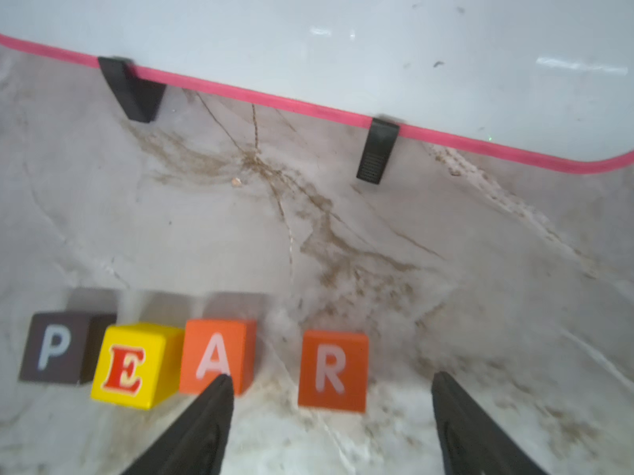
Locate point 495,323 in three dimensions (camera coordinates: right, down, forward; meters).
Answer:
(0.088, 0.040, 0.126)

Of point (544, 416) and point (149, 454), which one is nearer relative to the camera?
point (149, 454)

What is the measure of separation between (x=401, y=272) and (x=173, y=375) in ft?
0.392

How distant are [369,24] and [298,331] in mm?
129

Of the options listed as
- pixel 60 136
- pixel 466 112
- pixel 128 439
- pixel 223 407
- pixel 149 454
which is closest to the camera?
pixel 149 454

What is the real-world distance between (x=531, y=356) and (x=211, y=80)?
0.203 meters

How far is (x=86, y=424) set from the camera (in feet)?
0.459

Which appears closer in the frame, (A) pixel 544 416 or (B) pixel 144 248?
(A) pixel 544 416

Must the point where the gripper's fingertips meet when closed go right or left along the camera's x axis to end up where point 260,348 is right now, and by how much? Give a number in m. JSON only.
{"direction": "left", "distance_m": 0.035}

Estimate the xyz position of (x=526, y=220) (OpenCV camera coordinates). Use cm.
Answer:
(11.0, -0.8, 13.3)

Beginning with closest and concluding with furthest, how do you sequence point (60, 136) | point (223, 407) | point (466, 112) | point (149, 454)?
point (149, 454)
point (223, 407)
point (466, 112)
point (60, 136)

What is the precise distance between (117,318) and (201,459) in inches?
3.93

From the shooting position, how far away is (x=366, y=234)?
5.54 inches

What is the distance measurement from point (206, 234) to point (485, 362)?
0.155m

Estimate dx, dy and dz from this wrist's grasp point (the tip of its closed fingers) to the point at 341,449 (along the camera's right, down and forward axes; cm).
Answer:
(0.5, 4.3, 3.0)

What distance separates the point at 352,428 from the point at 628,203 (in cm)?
17.7

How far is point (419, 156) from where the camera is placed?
14.5 centimetres

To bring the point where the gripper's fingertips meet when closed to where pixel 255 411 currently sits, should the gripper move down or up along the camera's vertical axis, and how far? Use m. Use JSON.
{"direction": "down", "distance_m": 0.028}

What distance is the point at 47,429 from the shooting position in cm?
14.2

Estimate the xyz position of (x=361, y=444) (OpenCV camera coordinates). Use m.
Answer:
(0.021, 0.091, 0.125)

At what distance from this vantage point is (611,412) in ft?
0.376

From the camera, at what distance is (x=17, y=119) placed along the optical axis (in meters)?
0.175

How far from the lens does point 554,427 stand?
0.116m

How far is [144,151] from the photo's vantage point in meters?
0.163

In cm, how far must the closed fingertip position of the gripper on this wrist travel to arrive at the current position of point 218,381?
3.9

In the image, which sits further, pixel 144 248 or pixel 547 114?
pixel 144 248

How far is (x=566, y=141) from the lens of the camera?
10.9cm
